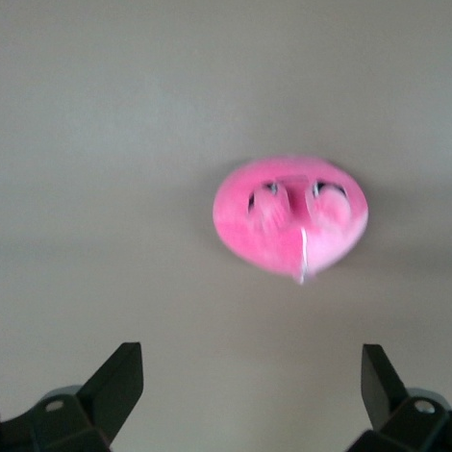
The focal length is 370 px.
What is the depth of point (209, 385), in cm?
59.2
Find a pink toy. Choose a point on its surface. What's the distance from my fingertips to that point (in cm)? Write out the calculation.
Where the fingertips would meet: pixel (251, 366), depth ≈ 16.4 cm
Pink toy: pixel (289, 213), depth ≈ 38.4 cm
Forward = object depth − fingertip depth = 38.4 − 16.4 = 22.0 cm
Right of the fingertips ≈ 2.5 cm
Down from the fingertips ≈ -7.4 cm
Straight-line distance = √(forward² + right² + down²) = √(22.0² + 2.5² + (-7.4)²) = 23.3 cm
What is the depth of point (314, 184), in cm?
38.2
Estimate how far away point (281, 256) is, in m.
0.416
